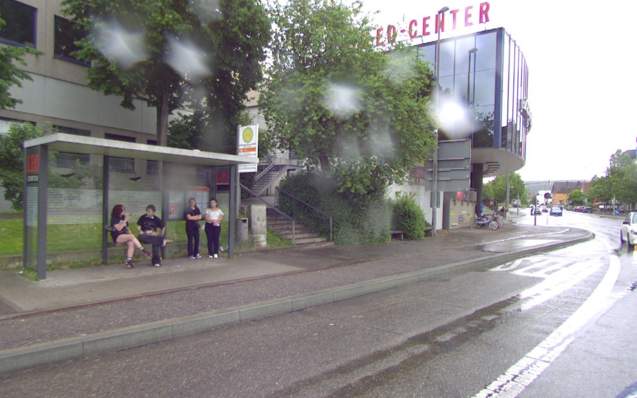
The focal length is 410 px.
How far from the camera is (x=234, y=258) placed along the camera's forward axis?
1049 centimetres

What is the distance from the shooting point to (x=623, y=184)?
84.5m

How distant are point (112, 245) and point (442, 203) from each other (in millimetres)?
21896

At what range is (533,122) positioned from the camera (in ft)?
111

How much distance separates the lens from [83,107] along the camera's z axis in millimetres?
18430

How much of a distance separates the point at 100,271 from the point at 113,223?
1082 mm

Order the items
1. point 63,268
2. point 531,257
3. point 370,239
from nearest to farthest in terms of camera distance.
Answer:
point 63,268 → point 531,257 → point 370,239

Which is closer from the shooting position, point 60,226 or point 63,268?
point 63,268

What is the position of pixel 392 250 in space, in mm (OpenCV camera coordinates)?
(2450, 1676, 14132)

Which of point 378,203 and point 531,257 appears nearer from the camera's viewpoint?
point 531,257

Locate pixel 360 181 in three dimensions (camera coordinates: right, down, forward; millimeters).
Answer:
(1521, -644, 15542)

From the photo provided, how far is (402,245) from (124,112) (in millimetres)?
14872

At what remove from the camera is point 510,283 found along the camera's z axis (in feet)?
29.1

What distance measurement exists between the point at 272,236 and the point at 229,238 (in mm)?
3214

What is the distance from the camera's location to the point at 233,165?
10581mm

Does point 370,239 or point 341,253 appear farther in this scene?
point 370,239

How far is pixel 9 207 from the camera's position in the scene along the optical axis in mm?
12232

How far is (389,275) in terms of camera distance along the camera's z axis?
8658 mm

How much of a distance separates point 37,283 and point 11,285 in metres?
0.37

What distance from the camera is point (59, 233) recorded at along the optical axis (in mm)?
9617

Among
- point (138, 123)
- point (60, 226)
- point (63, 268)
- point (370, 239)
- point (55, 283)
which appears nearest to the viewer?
point (55, 283)

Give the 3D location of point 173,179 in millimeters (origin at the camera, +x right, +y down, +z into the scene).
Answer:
(-3646, -473, 10142)

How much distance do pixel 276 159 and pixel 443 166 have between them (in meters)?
10.3
